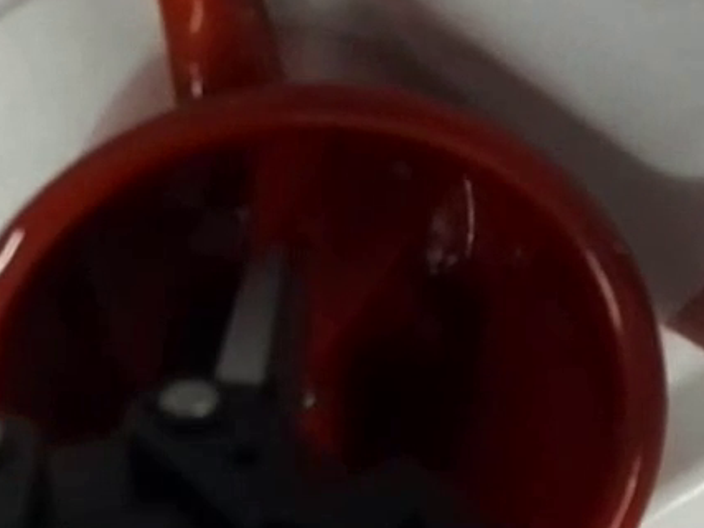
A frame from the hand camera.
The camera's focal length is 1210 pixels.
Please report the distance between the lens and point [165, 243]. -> The camera is 18.8 centimeters from point [165, 243].
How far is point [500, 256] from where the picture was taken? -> Roughly 19.2 centimeters.
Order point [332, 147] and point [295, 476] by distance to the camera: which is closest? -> point [295, 476]
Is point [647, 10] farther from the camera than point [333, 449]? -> no
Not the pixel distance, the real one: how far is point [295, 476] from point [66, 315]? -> Around 8.0 centimeters, point to point.
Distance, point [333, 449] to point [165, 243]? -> My estimate is 4.1 centimeters.
